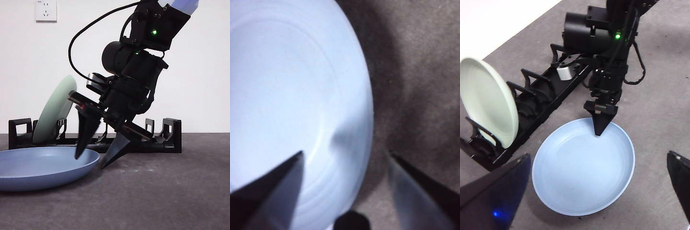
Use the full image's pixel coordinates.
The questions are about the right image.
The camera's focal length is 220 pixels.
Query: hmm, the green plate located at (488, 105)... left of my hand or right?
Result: It's left for the green plate located at (488, 105).
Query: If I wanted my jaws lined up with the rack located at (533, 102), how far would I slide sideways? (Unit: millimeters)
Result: Something like 162 mm left.
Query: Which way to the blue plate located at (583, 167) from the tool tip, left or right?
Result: left
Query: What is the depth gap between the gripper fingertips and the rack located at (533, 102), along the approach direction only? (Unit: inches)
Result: Still 15.7 in.
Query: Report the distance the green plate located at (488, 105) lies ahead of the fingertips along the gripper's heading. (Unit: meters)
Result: 0.349 m along the approach axis.
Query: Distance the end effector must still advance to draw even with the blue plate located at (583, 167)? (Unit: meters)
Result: That'd be 0.248 m.
